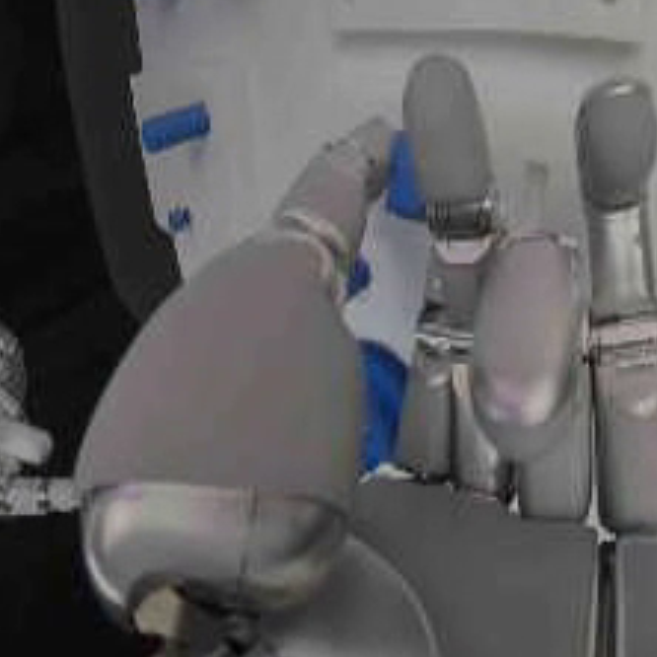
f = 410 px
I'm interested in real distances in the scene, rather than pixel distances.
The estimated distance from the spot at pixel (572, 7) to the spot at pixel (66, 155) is 74.0 centimeters.
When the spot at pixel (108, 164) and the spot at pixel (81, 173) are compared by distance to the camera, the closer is the spot at pixel (108, 164).
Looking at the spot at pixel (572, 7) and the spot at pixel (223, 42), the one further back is the spot at pixel (223, 42).
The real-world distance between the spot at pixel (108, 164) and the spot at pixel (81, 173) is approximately 21.4 centimeters.
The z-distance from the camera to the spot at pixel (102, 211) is 59.1 centimeters.
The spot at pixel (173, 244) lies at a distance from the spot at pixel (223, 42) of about 21.4 centimeters.
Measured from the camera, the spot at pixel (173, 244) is 37.9 centimeters away.
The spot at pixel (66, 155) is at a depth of 58.8 centimeters.
